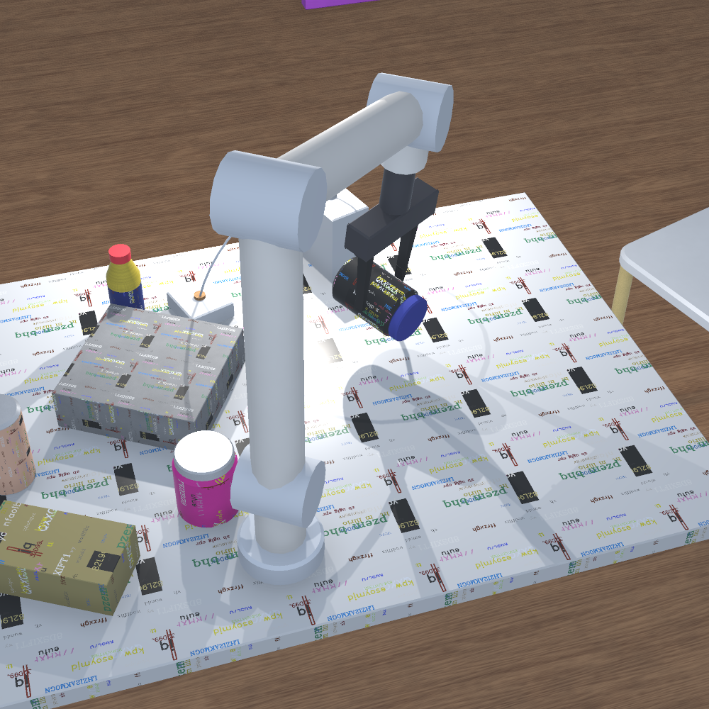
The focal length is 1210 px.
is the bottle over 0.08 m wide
no
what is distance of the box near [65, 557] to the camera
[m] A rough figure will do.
1.4
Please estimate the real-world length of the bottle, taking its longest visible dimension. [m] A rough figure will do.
0.1
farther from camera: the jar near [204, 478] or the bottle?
bottle
